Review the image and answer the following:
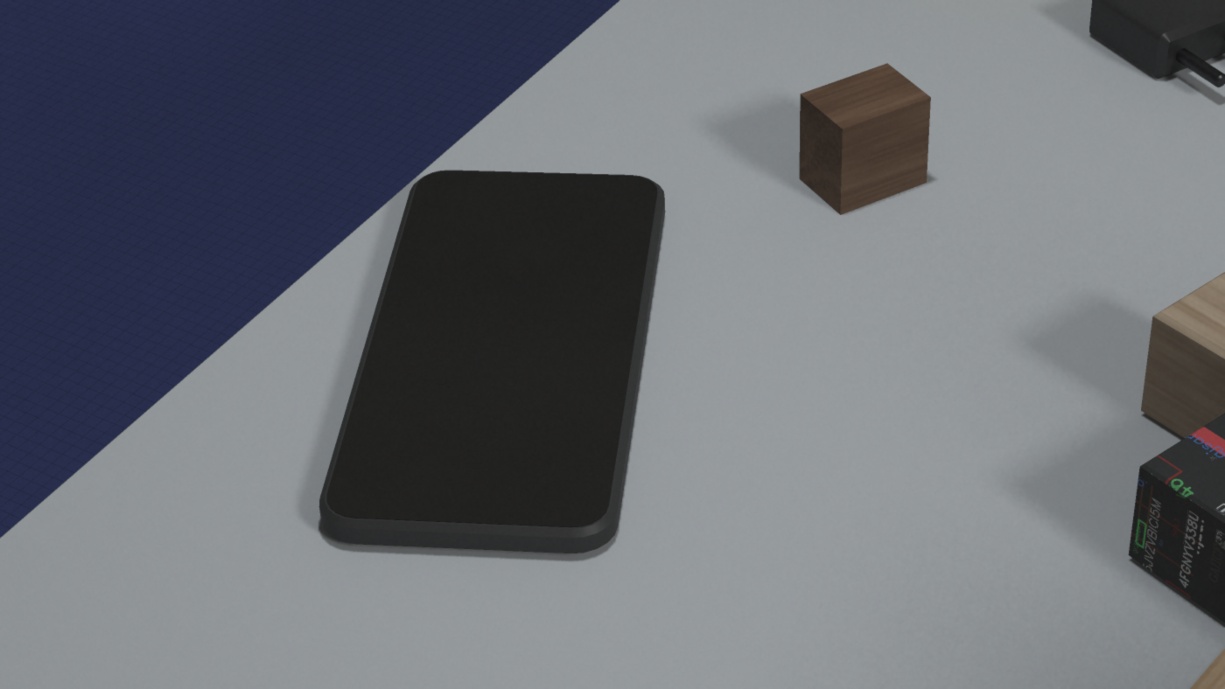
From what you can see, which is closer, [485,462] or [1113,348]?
[485,462]

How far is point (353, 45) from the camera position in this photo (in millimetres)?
2356

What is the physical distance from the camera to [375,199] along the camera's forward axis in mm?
2149

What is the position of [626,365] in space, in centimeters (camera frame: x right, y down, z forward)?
(0.4, 0.5, 61.8)

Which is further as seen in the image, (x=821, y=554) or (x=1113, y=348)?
(x=1113, y=348)

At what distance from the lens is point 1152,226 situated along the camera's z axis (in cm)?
67.0

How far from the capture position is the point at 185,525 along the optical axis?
590 mm

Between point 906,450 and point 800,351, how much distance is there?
0.047m

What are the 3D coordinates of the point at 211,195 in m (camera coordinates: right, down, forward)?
(-0.358, -0.133, 2.165)

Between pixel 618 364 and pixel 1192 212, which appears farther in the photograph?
pixel 1192 212

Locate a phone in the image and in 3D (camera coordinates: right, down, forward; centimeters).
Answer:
(500, 365), at (-2.9, 0.5, 62.0)

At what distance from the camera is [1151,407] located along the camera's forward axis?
603 millimetres

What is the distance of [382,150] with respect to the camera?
221.0 cm

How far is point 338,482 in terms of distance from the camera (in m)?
0.588

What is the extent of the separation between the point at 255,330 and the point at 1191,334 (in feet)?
0.799

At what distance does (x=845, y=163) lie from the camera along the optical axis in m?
0.670

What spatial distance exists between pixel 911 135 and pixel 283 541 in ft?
0.705

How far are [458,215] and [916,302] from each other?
12.9cm
